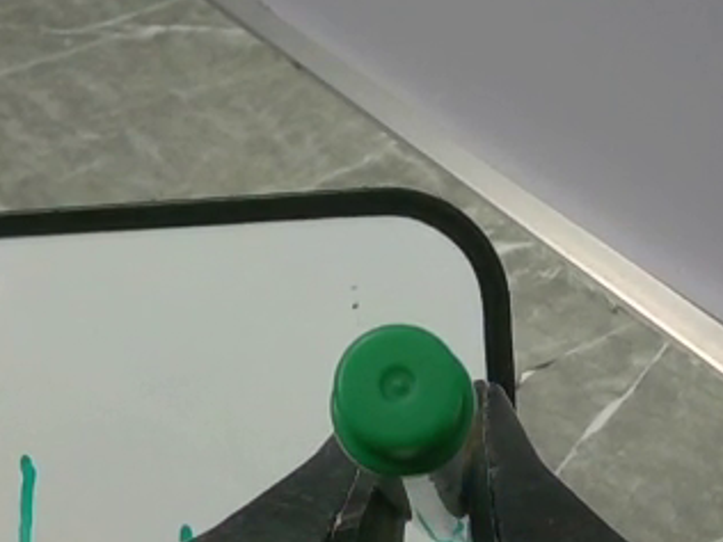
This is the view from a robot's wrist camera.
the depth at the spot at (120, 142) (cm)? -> 53.7cm
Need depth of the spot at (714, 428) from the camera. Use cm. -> 34.8cm
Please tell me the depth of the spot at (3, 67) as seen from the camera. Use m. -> 0.608m
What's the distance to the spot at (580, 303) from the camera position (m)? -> 0.403m
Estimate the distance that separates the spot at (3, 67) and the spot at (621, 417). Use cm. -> 45.8cm
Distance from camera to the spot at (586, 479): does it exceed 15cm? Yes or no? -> yes
